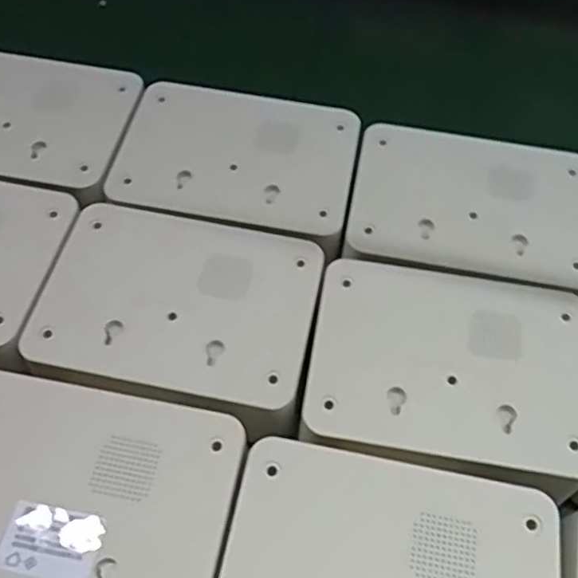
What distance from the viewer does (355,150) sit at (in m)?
0.392

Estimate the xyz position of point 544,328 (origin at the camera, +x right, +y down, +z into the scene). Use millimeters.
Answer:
(132, 20, 328)

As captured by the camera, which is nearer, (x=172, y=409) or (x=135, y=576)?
(x=135, y=576)

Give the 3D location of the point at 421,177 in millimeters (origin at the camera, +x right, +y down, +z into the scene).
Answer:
(78, -66, 380)

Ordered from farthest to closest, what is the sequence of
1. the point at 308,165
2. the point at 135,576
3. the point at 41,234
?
1. the point at 308,165
2. the point at 41,234
3. the point at 135,576

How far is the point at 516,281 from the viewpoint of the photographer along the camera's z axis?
34.4cm

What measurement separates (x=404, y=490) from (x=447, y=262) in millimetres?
128

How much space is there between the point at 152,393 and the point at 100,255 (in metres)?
0.083

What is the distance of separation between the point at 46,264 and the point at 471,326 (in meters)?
0.223

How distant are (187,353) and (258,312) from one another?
0.138ft

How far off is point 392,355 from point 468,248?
3.22 inches

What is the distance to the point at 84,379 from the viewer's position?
303 mm

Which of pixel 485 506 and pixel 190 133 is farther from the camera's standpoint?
pixel 190 133

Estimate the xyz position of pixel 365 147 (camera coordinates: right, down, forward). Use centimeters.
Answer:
(4.7, -8.6, 39.3)

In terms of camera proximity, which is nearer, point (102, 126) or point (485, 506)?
point (485, 506)

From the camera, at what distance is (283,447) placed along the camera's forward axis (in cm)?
29.2

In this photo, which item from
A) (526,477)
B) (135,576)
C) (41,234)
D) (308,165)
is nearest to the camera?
(135,576)

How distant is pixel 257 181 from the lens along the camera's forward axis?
0.373 meters

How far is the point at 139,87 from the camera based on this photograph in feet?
1.346

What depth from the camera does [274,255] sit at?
344 millimetres

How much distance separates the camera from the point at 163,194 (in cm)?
36.2

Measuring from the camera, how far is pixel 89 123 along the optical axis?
38.9 cm

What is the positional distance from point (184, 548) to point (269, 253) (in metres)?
0.154
